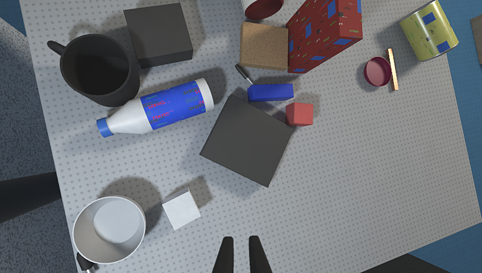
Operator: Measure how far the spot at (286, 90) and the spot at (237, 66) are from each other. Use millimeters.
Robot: About 103 millimetres.
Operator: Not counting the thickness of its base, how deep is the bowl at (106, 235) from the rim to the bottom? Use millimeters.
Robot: About 42 millimetres.
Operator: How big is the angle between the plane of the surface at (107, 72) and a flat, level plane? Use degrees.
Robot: About 0°.
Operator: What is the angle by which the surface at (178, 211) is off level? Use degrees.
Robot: About 0°.
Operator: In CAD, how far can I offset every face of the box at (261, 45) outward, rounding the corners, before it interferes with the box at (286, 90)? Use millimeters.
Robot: About 33 millimetres.
